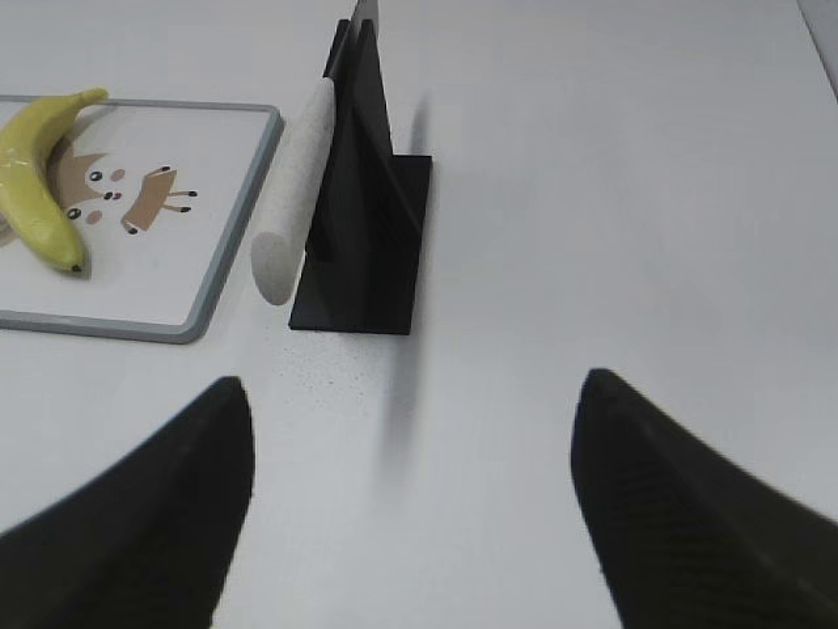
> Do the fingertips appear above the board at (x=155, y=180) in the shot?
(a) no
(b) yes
(a) no
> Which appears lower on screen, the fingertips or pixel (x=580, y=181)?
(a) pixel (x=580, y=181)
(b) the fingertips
(b) the fingertips
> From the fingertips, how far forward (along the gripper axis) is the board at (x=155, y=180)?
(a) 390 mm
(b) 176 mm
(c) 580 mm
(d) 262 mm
(a) 390 mm
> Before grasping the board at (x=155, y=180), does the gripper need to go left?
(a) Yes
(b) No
(a) Yes
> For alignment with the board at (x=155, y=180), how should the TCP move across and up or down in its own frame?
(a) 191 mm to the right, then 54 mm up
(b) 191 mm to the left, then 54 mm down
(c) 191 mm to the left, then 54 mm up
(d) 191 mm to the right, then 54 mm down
(b) 191 mm to the left, then 54 mm down
